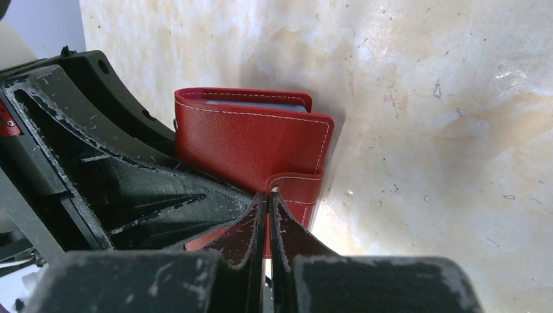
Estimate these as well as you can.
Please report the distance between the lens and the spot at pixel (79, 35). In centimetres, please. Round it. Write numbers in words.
Forty-nine centimetres
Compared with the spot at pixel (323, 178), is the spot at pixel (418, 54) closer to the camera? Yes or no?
Yes
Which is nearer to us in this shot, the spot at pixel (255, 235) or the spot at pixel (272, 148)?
The spot at pixel (255, 235)
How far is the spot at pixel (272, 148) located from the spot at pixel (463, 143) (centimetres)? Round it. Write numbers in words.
Eight centimetres
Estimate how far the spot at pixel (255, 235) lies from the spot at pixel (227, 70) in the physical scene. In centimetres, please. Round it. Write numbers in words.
Fifteen centimetres
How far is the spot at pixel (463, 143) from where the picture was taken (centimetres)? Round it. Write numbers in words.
Eleven centimetres
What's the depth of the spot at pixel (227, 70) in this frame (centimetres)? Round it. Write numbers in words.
Twenty centimetres
